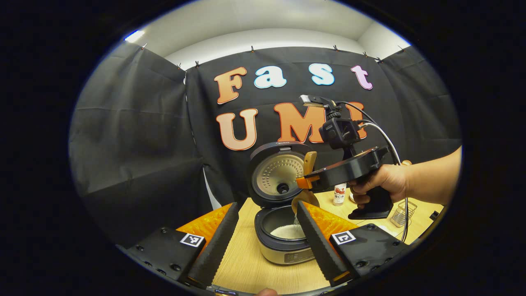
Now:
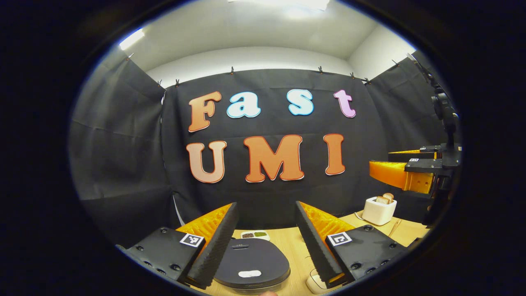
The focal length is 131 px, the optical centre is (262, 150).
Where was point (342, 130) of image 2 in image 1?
[362, 99]
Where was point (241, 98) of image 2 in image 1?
[266, 72]
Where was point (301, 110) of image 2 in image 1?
[324, 81]
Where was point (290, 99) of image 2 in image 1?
[312, 71]
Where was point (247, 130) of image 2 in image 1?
[275, 98]
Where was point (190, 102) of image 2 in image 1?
[216, 79]
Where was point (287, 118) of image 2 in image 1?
[311, 87]
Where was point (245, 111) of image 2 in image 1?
[272, 82]
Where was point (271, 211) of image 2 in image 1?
hidden
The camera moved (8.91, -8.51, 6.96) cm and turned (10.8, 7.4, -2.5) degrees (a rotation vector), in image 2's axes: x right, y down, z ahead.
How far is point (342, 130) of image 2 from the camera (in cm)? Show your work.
Same point in image 1: (362, 99)
Lens distortion: too large to triangulate
Depth by eye ≈ 77.5 cm
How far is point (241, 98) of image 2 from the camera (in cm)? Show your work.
Same point in image 1: (266, 72)
Lens distortion: too large to triangulate
Depth by eye ≈ 81.8 cm
